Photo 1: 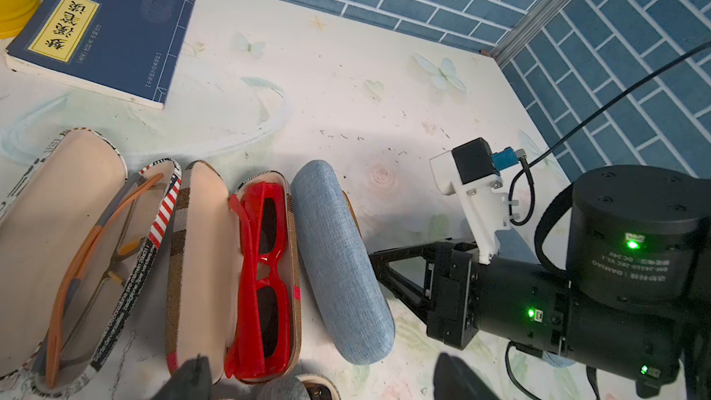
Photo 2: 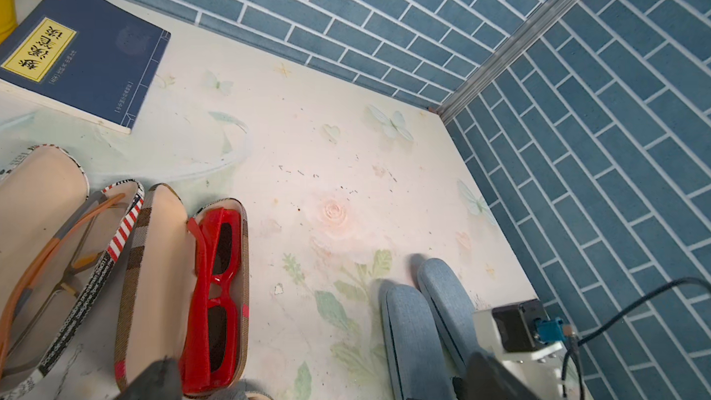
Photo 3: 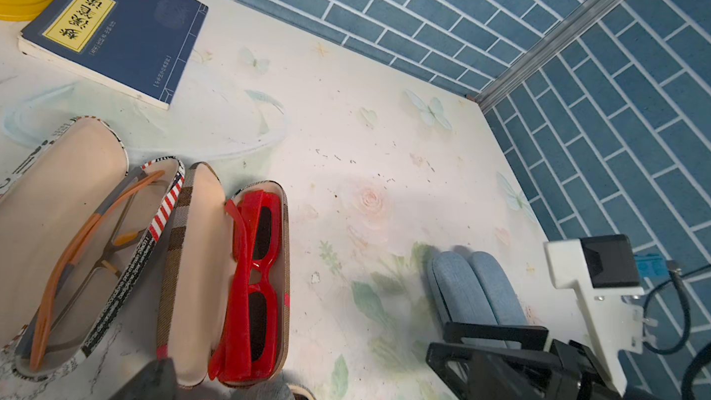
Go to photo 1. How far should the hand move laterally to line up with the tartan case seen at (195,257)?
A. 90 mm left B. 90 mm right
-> A
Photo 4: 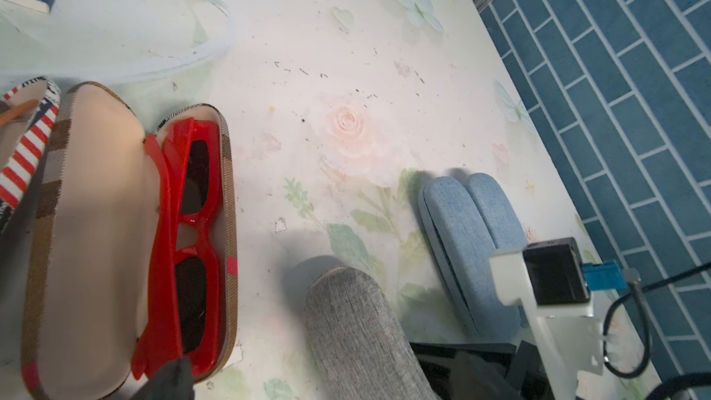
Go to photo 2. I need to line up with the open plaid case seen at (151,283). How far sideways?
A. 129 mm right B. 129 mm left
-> B
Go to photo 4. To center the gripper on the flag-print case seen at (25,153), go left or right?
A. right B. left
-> B
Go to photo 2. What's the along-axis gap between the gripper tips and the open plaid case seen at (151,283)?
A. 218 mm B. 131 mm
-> B
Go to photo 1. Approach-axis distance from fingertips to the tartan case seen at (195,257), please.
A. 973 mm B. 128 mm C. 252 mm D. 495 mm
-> B
